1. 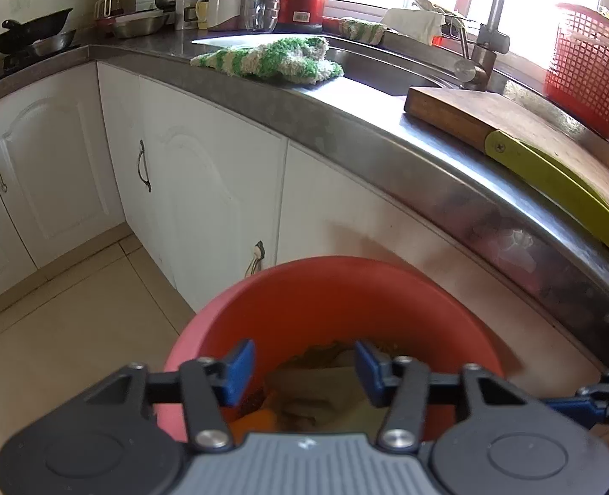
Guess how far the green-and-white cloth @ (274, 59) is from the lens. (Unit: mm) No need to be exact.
210 mm.
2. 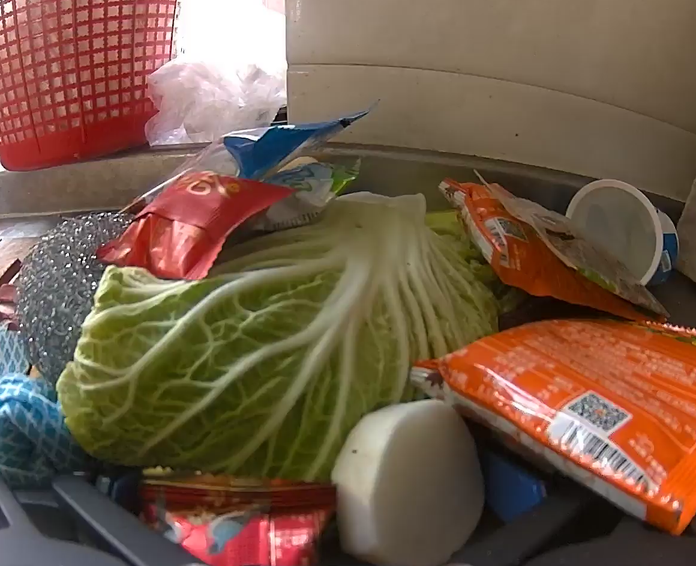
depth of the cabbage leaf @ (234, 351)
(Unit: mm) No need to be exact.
107 mm.
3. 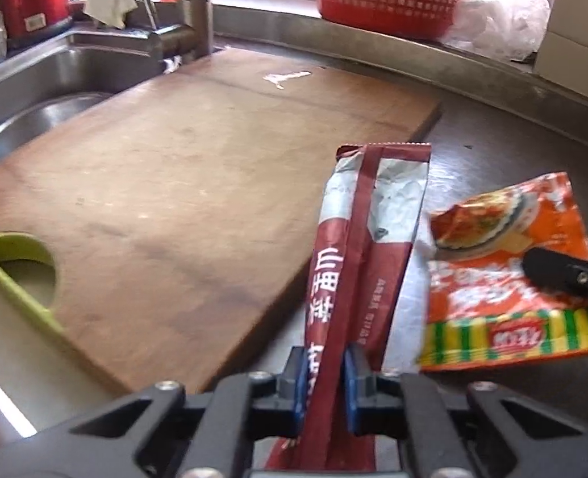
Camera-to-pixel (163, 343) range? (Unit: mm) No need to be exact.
170 mm.
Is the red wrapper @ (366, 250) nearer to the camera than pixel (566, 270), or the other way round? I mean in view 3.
The red wrapper @ (366, 250).
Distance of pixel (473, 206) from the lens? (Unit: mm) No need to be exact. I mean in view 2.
189 mm.
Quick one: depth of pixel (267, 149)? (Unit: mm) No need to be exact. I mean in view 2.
159 mm.
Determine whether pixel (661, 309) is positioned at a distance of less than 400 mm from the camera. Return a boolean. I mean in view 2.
True
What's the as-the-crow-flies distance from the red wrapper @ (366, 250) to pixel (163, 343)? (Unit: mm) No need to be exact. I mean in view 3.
93 mm.
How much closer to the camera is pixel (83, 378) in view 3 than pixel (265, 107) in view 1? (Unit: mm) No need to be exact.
59 mm.
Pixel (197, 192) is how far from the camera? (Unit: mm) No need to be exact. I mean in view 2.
138 mm.
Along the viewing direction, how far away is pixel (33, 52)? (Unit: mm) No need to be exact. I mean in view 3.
588 mm.
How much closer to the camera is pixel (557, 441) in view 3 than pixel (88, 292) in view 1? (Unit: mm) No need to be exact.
812 mm.
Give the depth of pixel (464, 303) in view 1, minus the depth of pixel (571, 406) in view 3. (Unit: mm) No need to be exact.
38 mm.
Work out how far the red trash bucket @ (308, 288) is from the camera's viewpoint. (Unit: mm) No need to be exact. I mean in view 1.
231 mm.
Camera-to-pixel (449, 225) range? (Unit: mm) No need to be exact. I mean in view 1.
171 mm.
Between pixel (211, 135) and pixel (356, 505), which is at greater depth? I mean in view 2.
Pixel (211, 135).
